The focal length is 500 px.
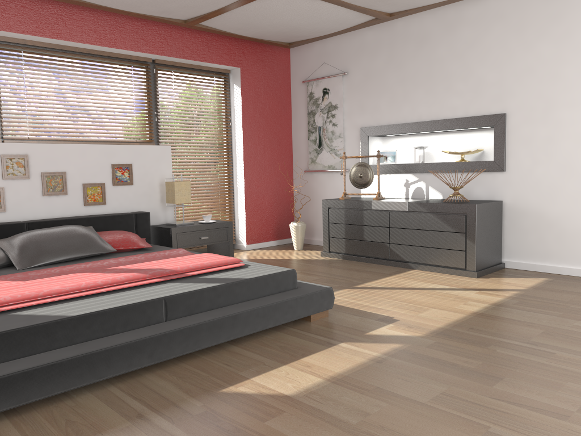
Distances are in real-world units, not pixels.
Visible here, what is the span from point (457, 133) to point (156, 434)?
4.20 m

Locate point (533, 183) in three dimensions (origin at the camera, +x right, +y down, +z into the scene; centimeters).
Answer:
(208, -29, 430)

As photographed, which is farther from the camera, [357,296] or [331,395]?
[357,296]

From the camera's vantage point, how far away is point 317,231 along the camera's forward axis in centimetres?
618

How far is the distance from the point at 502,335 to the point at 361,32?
3817 millimetres

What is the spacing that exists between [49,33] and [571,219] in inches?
183

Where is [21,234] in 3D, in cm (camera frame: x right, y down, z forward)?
(-190, 12, 356)

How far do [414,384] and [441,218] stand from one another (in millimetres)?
2431

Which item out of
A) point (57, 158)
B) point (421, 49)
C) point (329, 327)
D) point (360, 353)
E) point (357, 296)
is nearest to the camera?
point (360, 353)

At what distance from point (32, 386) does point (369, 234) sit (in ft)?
11.4

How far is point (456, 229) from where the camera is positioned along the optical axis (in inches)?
167

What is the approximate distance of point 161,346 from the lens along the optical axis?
232 cm

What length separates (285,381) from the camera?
7.23 feet

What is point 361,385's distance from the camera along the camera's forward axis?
7.01 feet

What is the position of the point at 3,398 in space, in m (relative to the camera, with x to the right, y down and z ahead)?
(-1.07, 0.67, 1.87)

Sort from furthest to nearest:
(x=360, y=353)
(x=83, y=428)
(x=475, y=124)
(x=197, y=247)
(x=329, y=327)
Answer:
(x=197, y=247) > (x=475, y=124) > (x=329, y=327) > (x=360, y=353) > (x=83, y=428)

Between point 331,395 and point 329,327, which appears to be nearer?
point 331,395

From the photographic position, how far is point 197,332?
8.05ft

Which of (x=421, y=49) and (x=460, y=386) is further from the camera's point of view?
(x=421, y=49)

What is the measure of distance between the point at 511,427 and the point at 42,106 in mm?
4377

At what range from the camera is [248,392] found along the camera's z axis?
6.91ft

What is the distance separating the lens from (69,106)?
4.68m

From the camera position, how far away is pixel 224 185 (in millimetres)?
5878
